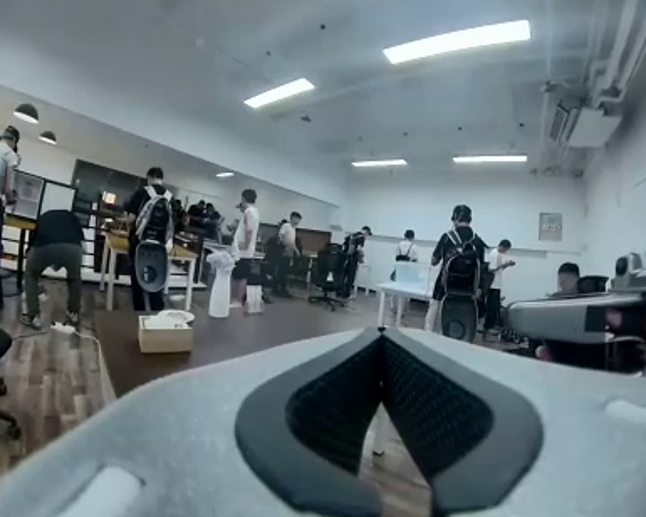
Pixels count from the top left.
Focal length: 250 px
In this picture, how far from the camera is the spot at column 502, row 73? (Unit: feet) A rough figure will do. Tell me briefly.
7 feet, roughly.

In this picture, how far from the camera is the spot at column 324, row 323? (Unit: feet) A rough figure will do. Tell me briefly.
The camera is 5 feet from the spot at column 324, row 323.

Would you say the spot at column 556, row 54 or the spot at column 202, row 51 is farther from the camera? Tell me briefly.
I'd go with the spot at column 202, row 51.

